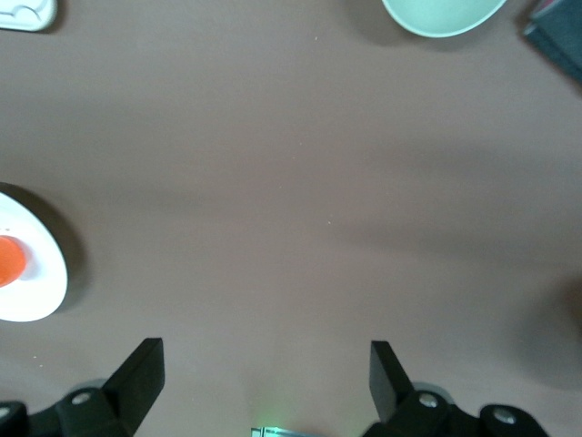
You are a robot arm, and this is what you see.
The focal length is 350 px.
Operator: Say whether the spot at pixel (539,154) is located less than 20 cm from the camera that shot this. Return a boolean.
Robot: false
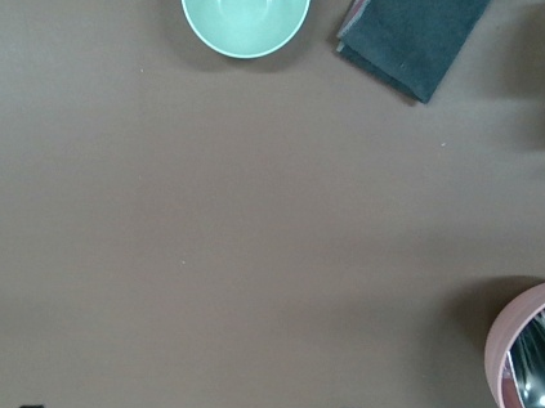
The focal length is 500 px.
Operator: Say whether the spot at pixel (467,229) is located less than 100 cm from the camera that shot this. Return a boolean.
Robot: true
